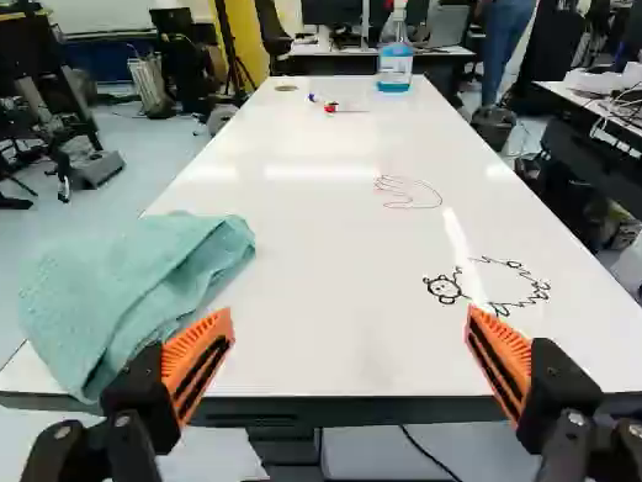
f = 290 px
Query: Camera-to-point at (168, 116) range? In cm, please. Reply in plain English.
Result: I'd say 351.7 cm.
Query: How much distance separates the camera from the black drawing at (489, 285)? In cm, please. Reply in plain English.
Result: 30.0 cm or so.
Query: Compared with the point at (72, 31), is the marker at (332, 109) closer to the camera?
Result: yes
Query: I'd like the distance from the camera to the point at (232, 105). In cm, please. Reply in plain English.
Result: The depth is 298.9 cm.
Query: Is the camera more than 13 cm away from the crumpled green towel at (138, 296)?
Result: yes
